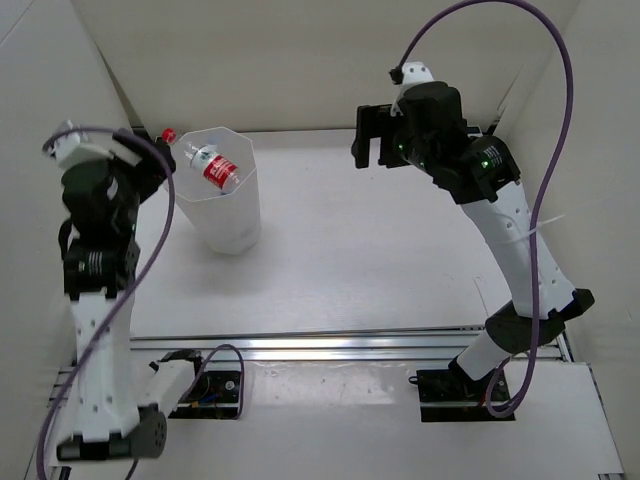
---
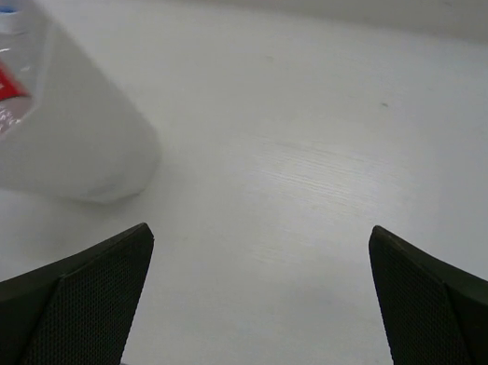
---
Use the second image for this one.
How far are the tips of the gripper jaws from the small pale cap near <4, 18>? 446 mm
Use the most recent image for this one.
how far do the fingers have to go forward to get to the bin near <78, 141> 203 mm
